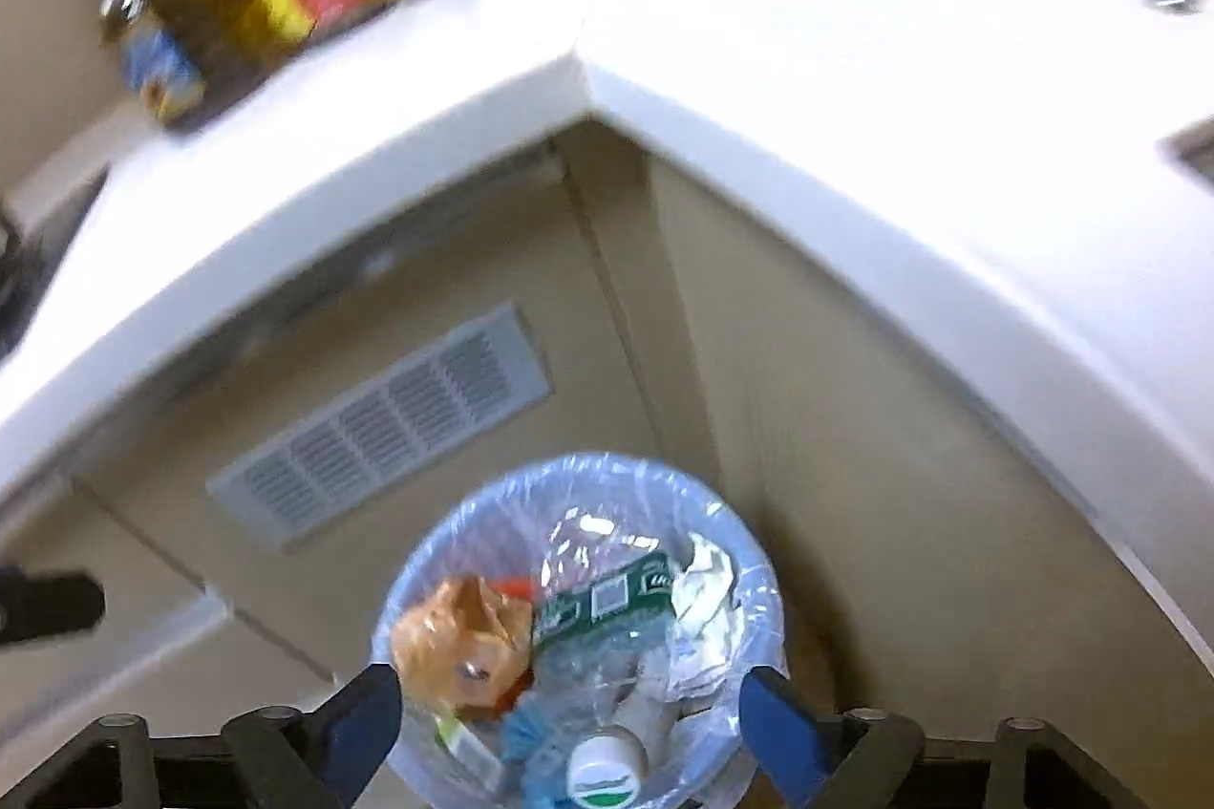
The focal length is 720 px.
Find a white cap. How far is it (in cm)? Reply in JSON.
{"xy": [606, 773], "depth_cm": 30.0}
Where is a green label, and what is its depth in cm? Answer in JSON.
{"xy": [600, 600], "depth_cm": 41.4}
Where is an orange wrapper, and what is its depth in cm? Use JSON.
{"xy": [457, 628], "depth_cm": 40.6}
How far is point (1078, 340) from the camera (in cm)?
12.7
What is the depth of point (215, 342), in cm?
36.0
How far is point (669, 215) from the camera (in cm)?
40.3
